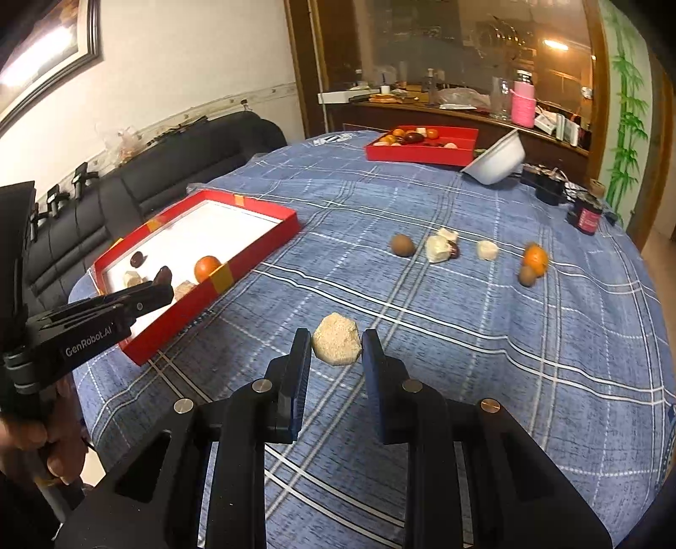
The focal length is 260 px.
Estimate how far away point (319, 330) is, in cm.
11.8
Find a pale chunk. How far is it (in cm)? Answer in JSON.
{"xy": [337, 344], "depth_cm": 11.2}
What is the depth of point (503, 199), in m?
0.357
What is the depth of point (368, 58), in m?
0.996
